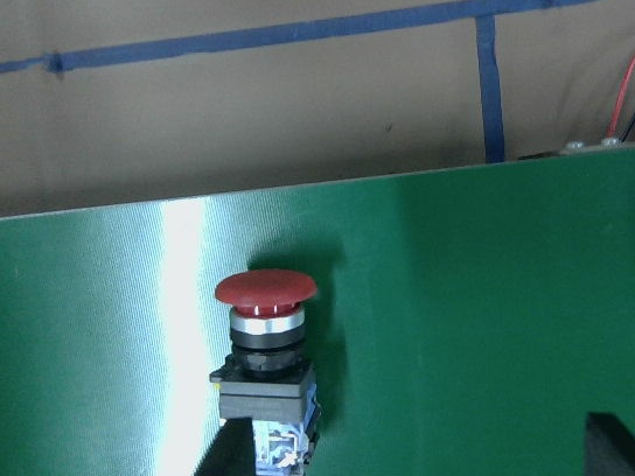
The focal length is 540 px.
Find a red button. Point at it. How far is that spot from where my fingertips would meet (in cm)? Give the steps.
Where the fingertips would meet: at (415, 427), depth ≈ 16.0 cm
Red button: at (265, 293), depth ≈ 21.2 cm
Forward = object depth − fingertip depth = 21.2 − 16.0 = 5.2 cm
Right of the fingertips ≈ -5.5 cm
Down from the fingertips ≈ -3.4 cm
Distance = √(forward² + right² + down²) = √(5.2² + (-5.5)² + (-3.4)²) = 8.3 cm
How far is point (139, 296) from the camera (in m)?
0.240
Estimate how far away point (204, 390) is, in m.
0.242
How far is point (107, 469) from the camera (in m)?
0.247
